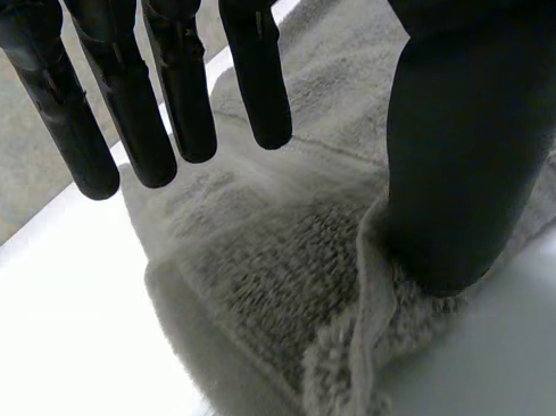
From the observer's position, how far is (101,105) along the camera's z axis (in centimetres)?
61.6

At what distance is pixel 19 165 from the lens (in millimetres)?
598

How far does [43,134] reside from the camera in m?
0.599

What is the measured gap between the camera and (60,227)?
48.8 centimetres

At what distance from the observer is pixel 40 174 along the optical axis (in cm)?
61.2

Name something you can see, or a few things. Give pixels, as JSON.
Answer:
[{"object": "towel", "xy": [281, 283]}]

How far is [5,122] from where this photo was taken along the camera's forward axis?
0.577m

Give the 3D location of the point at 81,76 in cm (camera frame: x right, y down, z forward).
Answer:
(-26.9, -18.0, 60.0)

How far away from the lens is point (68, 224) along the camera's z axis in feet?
1.581

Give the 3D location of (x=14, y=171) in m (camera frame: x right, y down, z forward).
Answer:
(-0.366, -0.052, 0.597)

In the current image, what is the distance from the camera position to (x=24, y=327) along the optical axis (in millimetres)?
346
